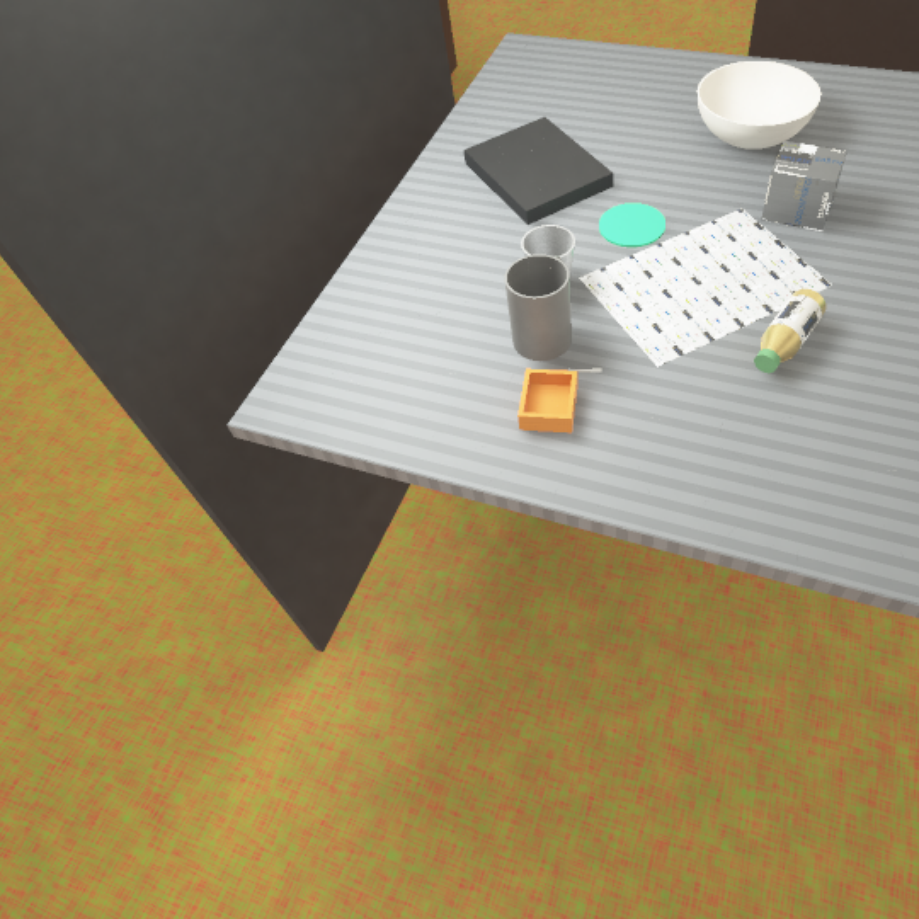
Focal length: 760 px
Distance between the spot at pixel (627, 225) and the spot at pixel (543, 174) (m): 0.173
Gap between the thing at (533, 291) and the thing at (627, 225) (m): 0.155
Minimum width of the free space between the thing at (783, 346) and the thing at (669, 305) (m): 0.015
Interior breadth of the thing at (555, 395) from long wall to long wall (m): 0.055
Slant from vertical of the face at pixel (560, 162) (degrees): 90
